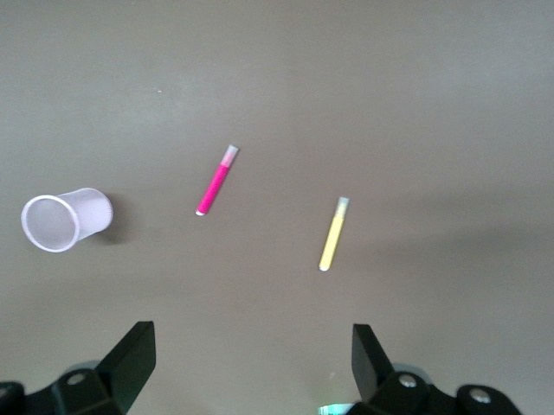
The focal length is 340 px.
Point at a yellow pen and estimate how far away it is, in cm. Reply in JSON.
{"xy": [338, 222], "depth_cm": 57.4}
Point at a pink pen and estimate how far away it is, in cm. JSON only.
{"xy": [222, 170], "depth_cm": 56.6}
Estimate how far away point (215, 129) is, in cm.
56.0
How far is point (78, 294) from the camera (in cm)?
64.5
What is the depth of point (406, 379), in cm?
10.3
